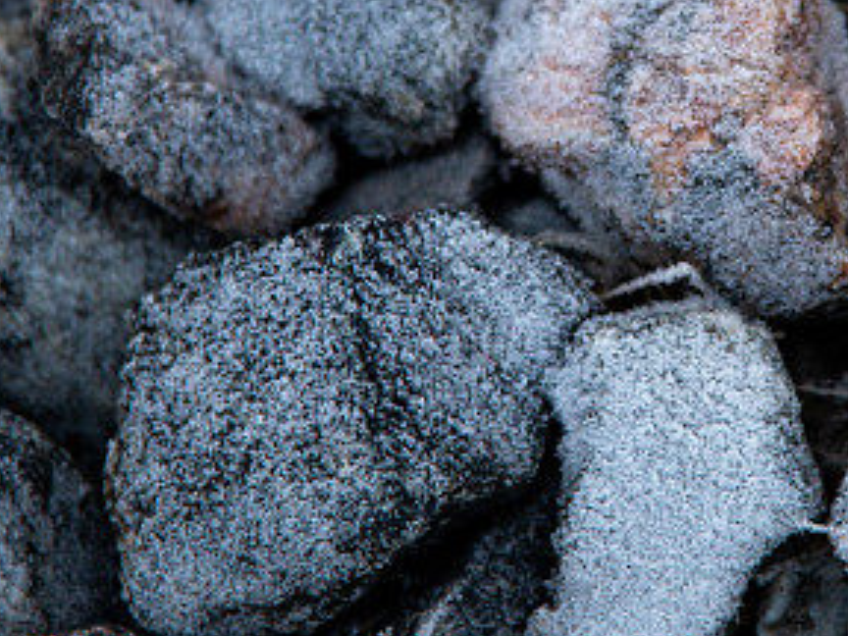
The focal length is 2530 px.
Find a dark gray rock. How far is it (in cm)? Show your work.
Location: (325, 416)
Endpoints: (125, 569), (543, 251)
Span in pixels = √((543 − 125)² + (569 − 251)²) = 525 px
True span ≈ 6.3 cm
Depth = focal length × true span / span in pixels = 2530 × 6.3 / 525 = 30.4 cm
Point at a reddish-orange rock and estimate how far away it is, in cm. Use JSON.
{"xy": [696, 104], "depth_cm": 31.1}
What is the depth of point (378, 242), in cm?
30.8
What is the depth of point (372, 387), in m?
0.30
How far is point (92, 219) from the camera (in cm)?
32.2
